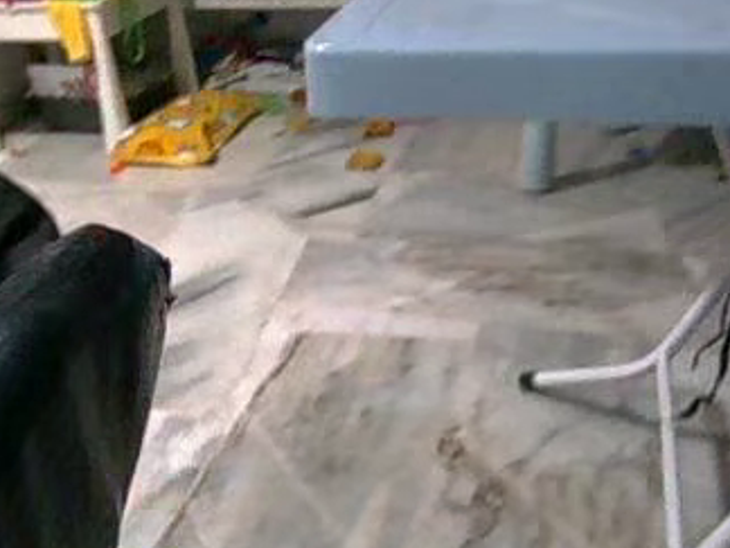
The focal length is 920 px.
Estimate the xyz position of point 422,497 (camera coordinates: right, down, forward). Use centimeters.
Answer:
(7.3, 28.2, 116.3)

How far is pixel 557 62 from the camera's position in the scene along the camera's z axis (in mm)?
480

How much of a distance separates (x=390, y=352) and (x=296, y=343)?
0.16m

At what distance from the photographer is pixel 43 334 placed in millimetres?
74

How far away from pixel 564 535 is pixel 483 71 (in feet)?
2.48

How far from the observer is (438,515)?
113.4 centimetres

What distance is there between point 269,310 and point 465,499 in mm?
556

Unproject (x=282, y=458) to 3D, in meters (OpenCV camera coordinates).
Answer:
(-0.111, 0.250, 1.249)

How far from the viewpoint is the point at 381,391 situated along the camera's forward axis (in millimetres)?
1358

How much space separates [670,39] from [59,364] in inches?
18.30

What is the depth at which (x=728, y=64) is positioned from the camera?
458 mm

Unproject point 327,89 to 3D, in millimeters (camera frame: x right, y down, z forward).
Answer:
(-21, -104, 515)

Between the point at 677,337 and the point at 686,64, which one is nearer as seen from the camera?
the point at 686,64

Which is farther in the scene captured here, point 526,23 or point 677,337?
point 677,337

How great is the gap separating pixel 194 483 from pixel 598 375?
576 mm

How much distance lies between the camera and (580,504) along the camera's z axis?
3.719 ft

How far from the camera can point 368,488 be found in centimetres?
118.2

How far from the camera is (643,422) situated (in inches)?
49.26

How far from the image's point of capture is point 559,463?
1198 mm

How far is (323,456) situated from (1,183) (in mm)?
718
